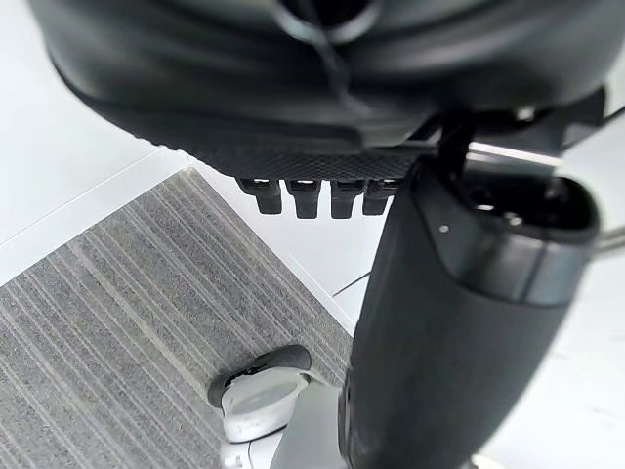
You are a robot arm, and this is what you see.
Query: the depth at the surface at (391, 397), in mm?
Result: Roughly 63 millimetres
Query: Which object has the greater depth, the surface at (76, 291) or the surface at (488, 189)?
Result: The surface at (76, 291)
Query: Camera-wise, the surface at (425, 335) or the surface at (287, 343), which is closer?
Result: The surface at (425, 335)
Query: Work out how far the surface at (128, 198) is from the camera's viewpoint. (Unit: mm)
Result: Roughly 566 millimetres
Query: Along the viewing direction, how far away is the surface at (179, 287), in mm?
Result: Roughly 570 millimetres
Query: distance the surface at (128, 198) and the surface at (391, 397)
(Unit: mm)
Result: Roughly 654 millimetres
Query: How much distance lies between the surface at (287, 343) and the surface at (76, 291), point to point, in mm?
Result: Roughly 401 millimetres
